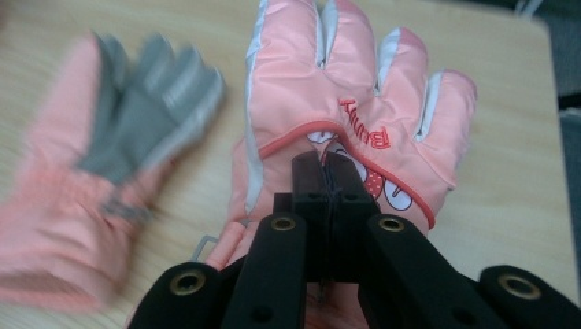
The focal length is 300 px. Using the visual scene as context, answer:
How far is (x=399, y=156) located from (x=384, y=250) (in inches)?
2.54

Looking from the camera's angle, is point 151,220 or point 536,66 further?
point 536,66

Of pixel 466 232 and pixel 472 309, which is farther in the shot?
pixel 466 232

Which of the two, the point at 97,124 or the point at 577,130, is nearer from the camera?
the point at 97,124

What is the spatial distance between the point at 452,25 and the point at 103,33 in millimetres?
375

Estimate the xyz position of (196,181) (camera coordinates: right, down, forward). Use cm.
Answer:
(-6.8, 1.3, 21.7)

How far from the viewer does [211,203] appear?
0.680 feet

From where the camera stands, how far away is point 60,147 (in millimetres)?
181

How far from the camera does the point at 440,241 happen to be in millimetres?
193

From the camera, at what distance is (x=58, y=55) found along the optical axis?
295 mm

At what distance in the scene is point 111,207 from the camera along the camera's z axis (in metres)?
0.170

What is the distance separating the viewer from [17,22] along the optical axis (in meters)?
0.324

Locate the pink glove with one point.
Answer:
[350, 110]

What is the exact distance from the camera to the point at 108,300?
0.173 m

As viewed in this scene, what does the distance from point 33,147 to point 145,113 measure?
0.067 meters

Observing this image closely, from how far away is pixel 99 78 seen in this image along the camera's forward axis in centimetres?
19.6

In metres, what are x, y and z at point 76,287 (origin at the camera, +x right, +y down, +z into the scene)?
(-0.106, 0.061, 0.146)

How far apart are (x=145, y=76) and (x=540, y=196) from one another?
0.306 metres
